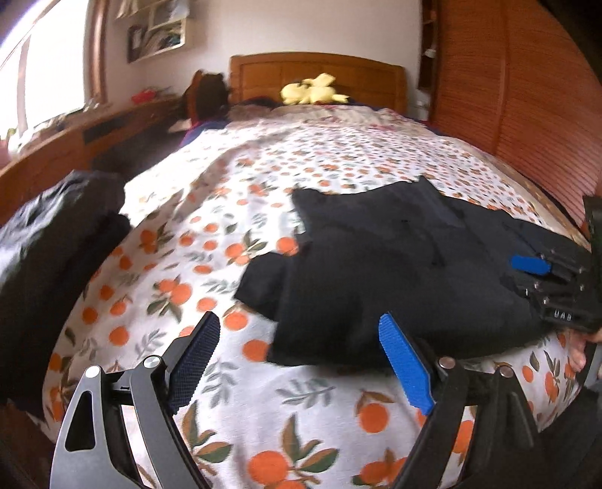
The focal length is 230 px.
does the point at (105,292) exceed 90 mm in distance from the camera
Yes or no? yes
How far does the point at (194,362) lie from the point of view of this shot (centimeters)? About 7.7 cm from the camera.
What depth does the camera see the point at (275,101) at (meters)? I'd say 1.447 m.
